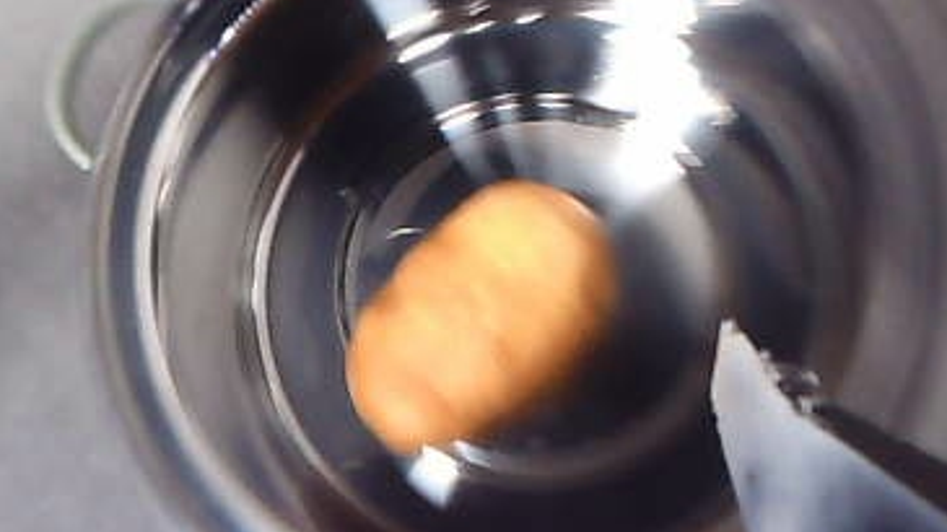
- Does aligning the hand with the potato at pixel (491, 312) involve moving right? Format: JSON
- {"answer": true}
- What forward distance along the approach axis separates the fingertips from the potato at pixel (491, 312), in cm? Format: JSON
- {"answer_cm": 18.3}
